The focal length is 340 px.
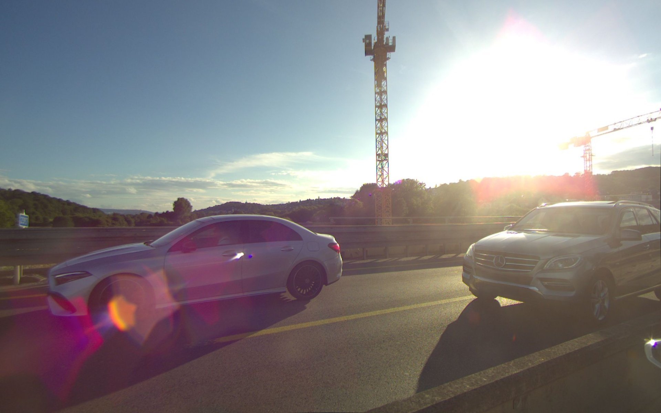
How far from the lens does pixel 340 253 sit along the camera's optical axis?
6139mm

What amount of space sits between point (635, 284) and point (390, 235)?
7.39 m

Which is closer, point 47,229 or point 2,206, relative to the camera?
point 47,229

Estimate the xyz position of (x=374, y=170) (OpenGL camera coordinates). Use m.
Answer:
(7.86, 6.96, -64.06)

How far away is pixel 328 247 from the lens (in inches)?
240

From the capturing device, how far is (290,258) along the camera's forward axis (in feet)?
18.7

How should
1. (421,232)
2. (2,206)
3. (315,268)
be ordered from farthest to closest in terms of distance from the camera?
(2,206)
(421,232)
(315,268)

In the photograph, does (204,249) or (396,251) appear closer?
(204,249)

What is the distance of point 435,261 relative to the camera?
10729 mm

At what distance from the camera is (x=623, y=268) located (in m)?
5.21

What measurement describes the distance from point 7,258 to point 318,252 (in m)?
6.40

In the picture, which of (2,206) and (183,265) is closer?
(183,265)

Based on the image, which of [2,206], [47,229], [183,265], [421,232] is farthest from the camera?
[2,206]

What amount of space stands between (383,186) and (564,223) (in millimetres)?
55702

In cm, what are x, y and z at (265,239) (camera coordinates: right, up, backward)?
(-117, -50, -585)

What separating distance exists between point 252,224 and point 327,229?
1.41 metres

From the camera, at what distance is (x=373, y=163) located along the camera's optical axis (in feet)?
210

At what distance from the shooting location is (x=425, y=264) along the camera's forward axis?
10043mm

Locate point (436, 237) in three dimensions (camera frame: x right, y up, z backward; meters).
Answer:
(4.12, -1.08, -13.52)

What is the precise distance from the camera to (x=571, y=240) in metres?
5.23

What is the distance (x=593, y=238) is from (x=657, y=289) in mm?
3285

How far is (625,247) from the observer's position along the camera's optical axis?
5.29m

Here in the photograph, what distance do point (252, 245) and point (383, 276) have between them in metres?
3.83
